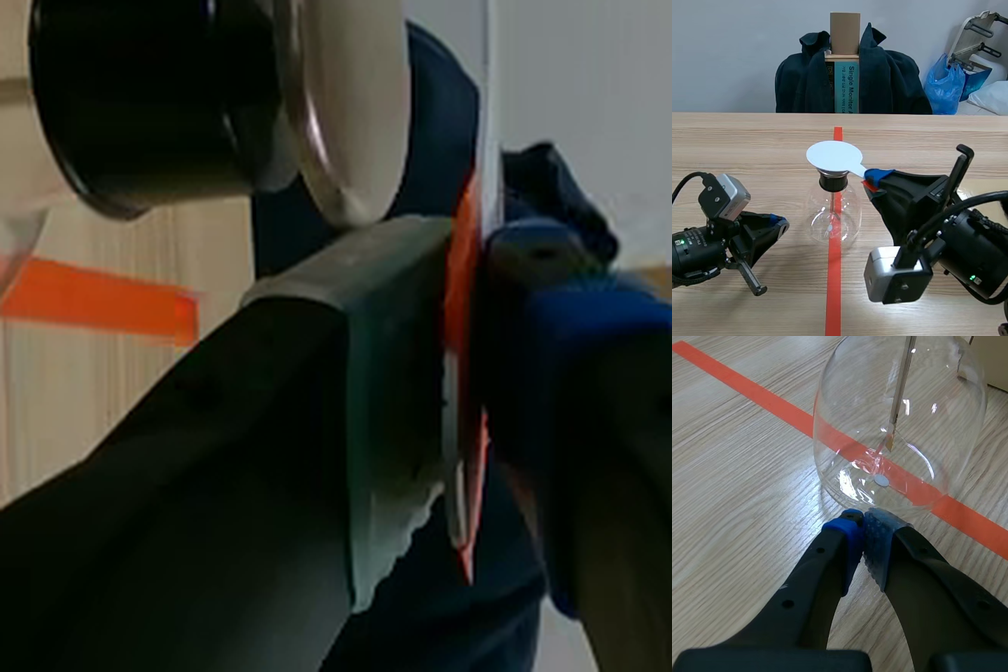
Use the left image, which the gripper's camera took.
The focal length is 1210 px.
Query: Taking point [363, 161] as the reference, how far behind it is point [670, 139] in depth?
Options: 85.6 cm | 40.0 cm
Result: 85.6 cm
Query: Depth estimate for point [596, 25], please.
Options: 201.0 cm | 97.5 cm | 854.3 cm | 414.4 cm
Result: 97.5 cm
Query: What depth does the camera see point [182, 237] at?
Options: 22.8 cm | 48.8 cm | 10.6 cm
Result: 48.8 cm
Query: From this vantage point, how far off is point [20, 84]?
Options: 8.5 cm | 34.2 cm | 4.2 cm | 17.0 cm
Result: 17.0 cm
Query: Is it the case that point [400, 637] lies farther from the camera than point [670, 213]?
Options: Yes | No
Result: No
